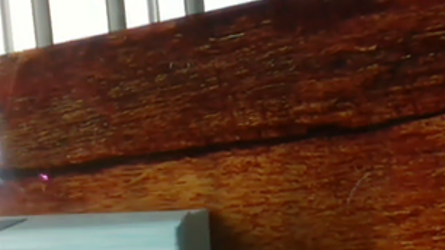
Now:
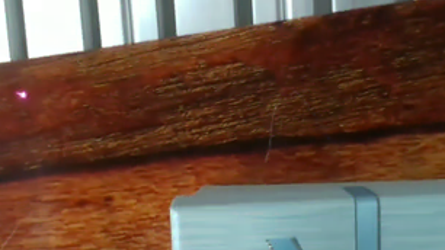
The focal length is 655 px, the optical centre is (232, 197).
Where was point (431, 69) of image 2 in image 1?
[146, 98]
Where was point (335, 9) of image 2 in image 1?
[55, 41]
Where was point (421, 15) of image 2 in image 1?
[131, 44]
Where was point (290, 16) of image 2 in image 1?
[16, 49]
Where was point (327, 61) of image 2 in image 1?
[50, 93]
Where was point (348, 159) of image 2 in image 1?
[76, 190]
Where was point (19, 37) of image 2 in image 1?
out of view
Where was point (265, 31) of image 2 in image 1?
out of view
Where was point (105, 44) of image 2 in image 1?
out of view
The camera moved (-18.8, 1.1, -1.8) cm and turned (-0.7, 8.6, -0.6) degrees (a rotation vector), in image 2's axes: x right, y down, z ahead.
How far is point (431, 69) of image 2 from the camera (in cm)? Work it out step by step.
Same point in image 1: (146, 98)
Lens distortion: small
Corrected for the turn = (146, 98) rotated by (0.7, -8.6, 0.6) degrees = (44, 85)
Shift in x = 44 - 431 = -387 px
Pixels from centre = 44 - 232 = -188 px
Depth = (focal length * move right - pixels from centre * move ahead) / shift = (655 * (-18.8) - (-188) * (-1.8)) / (-387) = (-12314 - 338.4) / (-387) = -12652.4 / (-387) = 32.7 cm
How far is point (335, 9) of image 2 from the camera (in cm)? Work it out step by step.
Same point in image 1: (55, 41)
Lens distortion: small
Corrected for the turn = (55, 41) rotated by (0.7, -8.6, 0.6) degrees = (-55, 21)
Shift in x = -55 - 335 = -390 px
Pixels from centre = -55 - 232 = -287 px
Depth = (focal length * move right - pixels from centre * move ahead) / shift = (655 * (-18.8) - (-287) * (-1.8)) / (-390) = (-12314 - 516.6) / (-390) = -12830.6 / (-390) = 32.9 cm
